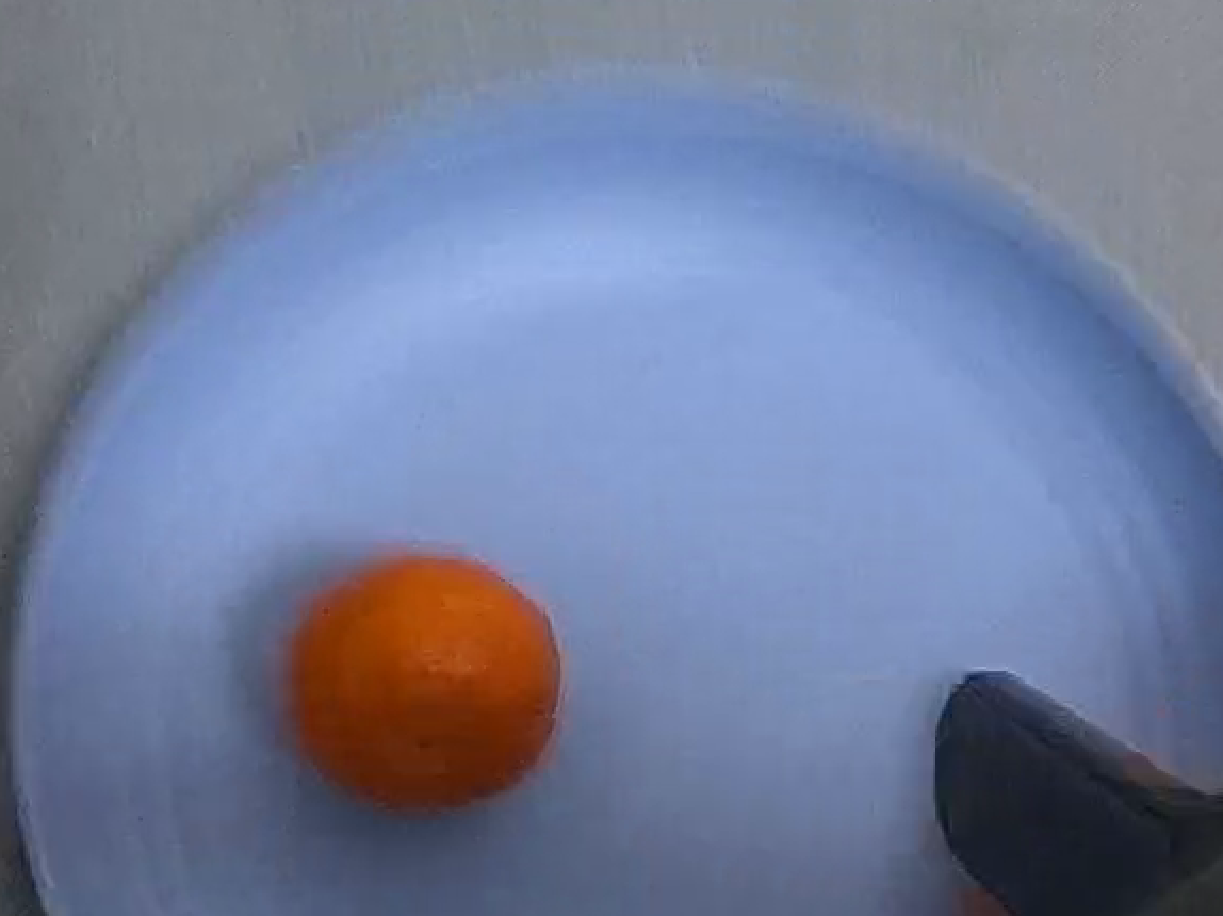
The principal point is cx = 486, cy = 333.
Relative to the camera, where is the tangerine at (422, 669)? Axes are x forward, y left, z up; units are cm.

(20.9, 0.1, -5.0)

